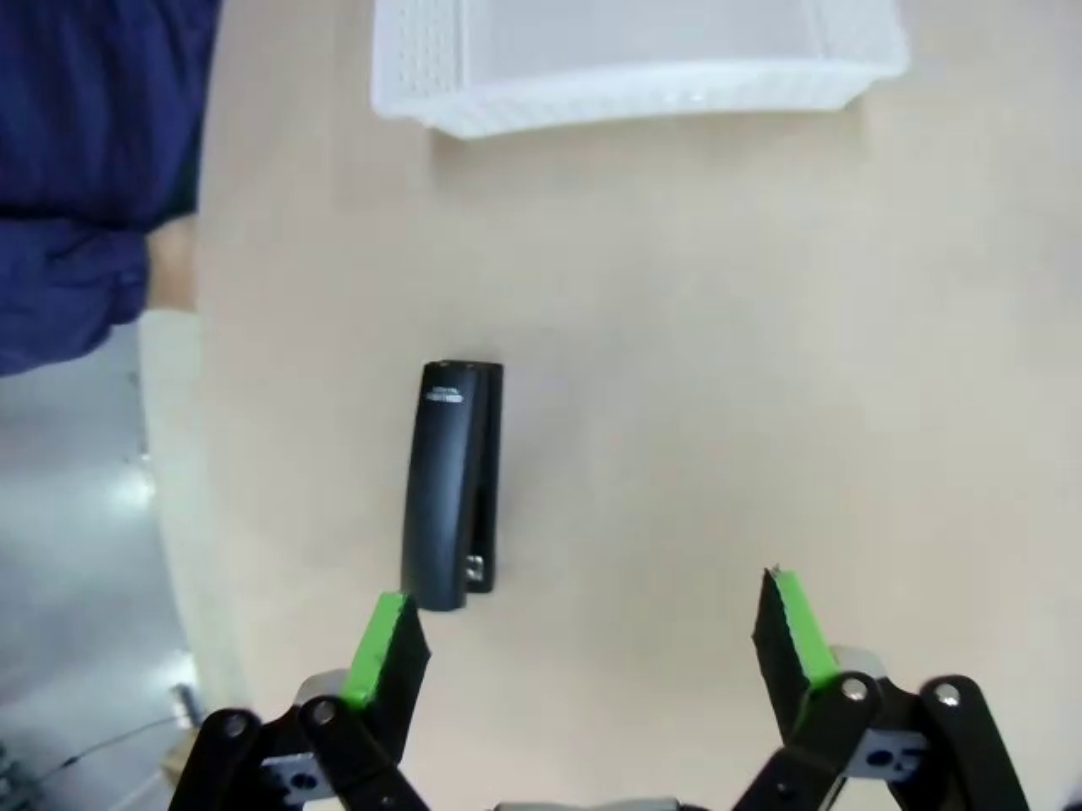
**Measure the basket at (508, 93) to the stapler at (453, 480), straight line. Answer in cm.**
16.5 cm

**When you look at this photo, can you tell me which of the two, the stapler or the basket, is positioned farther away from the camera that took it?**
The stapler

